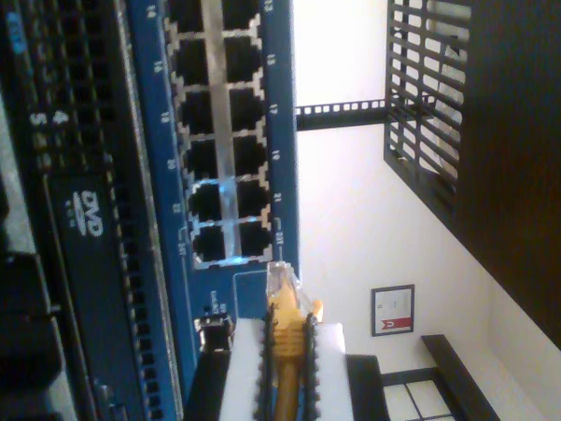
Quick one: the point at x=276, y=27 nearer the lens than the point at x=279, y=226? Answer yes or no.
Yes.
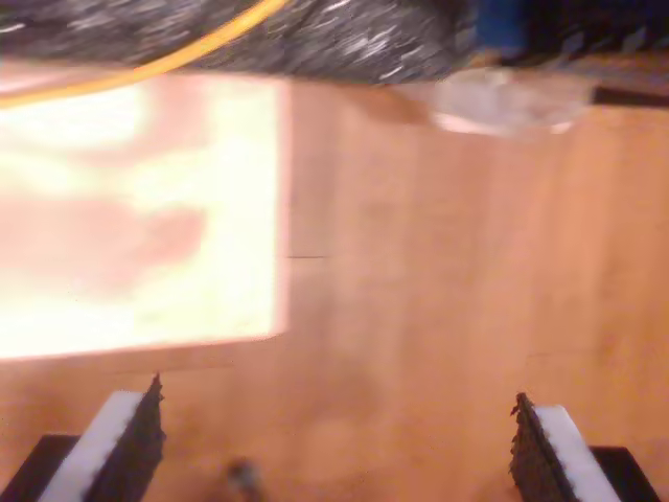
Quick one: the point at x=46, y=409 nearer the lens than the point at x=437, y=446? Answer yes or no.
Yes.
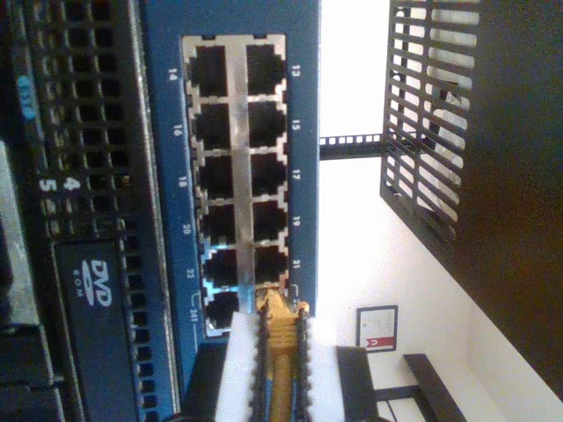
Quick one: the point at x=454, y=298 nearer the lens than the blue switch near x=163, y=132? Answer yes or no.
No.
